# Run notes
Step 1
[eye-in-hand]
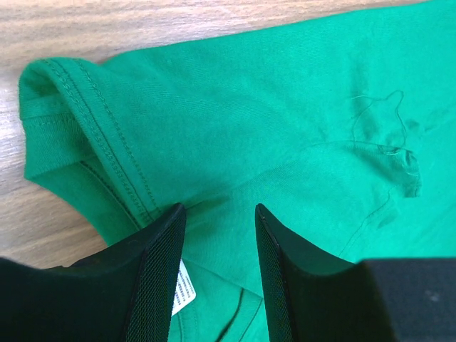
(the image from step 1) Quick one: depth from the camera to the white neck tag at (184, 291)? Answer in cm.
About 15.8 centimeters
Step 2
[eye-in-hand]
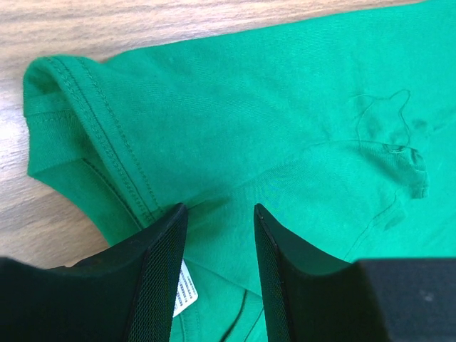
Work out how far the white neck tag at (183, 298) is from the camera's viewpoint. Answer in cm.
About 15.5 centimeters
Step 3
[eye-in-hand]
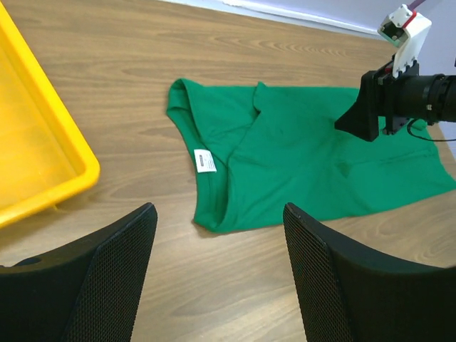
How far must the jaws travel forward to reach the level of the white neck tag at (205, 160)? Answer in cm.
About 17.2 centimeters
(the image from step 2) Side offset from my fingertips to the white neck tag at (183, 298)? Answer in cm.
Left by 2.0 centimeters
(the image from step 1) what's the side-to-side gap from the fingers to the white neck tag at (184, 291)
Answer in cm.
Left by 2.0 centimeters
